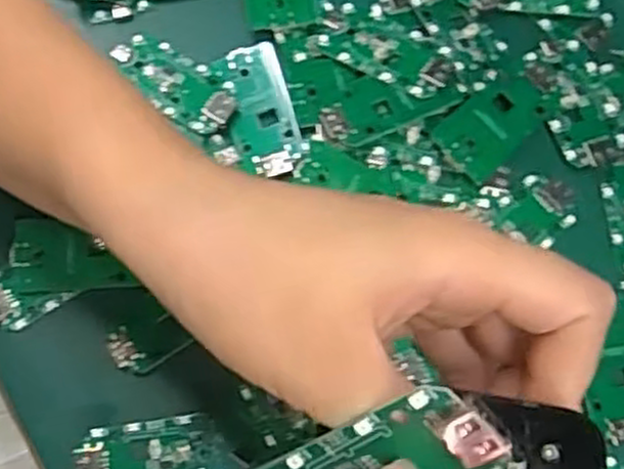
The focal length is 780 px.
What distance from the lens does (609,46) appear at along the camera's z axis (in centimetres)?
38.7

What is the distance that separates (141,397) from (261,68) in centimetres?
16.0

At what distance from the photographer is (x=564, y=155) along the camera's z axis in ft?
1.210

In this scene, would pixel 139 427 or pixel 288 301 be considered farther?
pixel 139 427

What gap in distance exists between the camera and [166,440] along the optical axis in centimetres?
32.6

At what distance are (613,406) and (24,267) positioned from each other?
10.28 inches

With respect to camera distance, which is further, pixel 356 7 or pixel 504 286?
pixel 356 7

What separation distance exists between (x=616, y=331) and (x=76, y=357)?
23.6cm

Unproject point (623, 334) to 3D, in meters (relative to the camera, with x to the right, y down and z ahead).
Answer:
(0.135, 0.044, 0.353)

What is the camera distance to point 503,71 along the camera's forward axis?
0.374m

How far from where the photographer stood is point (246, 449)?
32.4cm

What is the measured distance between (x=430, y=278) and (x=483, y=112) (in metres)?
0.199

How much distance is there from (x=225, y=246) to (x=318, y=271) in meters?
0.022

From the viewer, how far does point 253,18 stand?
0.368m

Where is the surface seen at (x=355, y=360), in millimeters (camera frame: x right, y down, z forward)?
(10, 29, 178)

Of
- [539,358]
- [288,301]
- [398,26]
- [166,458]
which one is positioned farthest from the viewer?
[398,26]

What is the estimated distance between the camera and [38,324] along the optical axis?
0.334m

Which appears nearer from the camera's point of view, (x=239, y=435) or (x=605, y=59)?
(x=239, y=435)

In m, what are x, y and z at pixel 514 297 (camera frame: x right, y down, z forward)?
(0.047, 0.015, 0.188)

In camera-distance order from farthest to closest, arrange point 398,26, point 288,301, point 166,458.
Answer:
point 398,26 > point 166,458 > point 288,301

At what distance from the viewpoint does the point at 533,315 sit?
0.191m

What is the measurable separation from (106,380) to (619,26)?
0.291 metres

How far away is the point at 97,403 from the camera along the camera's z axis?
32.8 cm
